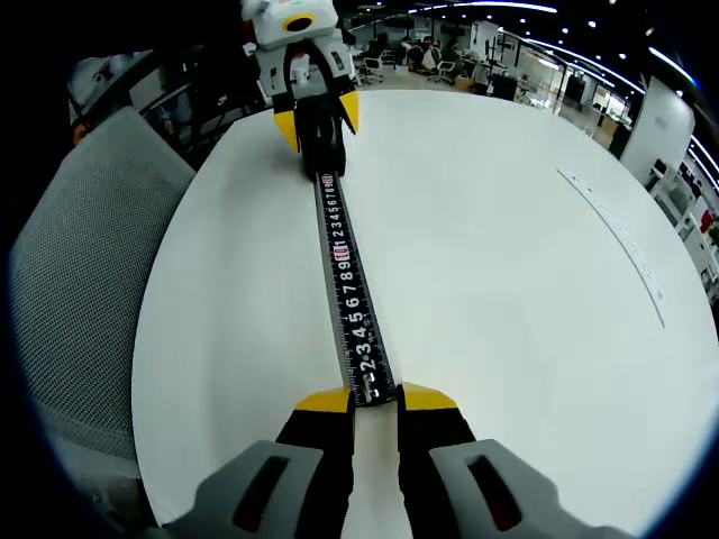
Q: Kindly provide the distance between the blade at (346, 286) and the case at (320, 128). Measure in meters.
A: Roughly 0.160 m.
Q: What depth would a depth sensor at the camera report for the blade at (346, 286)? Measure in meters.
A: Roughly 0.152 m.
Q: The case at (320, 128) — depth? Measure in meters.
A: Roughly 0.197 m.
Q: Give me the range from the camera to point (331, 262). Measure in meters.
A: Roughly 0.163 m.
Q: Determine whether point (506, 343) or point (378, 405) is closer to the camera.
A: Point (378, 405).
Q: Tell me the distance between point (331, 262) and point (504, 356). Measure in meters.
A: Roughly 0.135 m.
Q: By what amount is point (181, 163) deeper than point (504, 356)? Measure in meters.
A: Roughly 0.143 m.
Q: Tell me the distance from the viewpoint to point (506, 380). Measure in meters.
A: Roughly 0.124 m.
